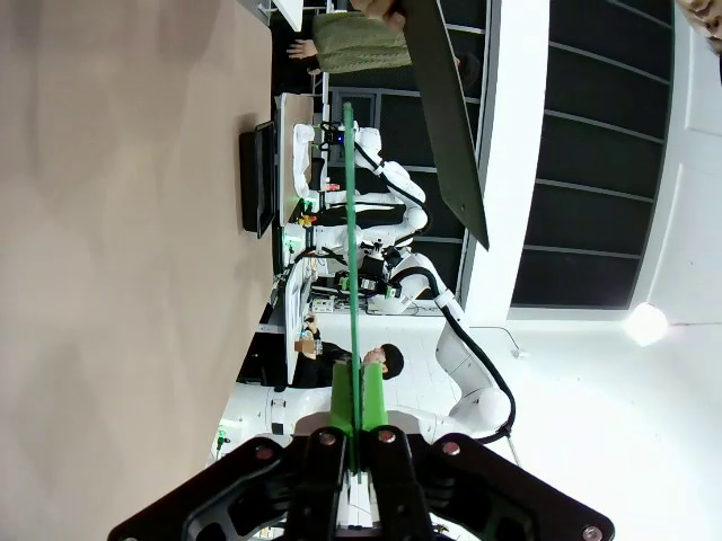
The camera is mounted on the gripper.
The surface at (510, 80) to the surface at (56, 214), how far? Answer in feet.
around 15.5 feet
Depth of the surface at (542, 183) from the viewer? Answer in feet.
around 15.6 feet
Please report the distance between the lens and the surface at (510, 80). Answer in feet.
around 13.1 feet
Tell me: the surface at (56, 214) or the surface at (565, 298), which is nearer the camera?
the surface at (56, 214)
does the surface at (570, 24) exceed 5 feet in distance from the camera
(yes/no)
yes
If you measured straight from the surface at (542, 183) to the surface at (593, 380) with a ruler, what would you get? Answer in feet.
around 8.3 feet
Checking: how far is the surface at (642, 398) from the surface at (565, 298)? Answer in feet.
around 6.6 feet
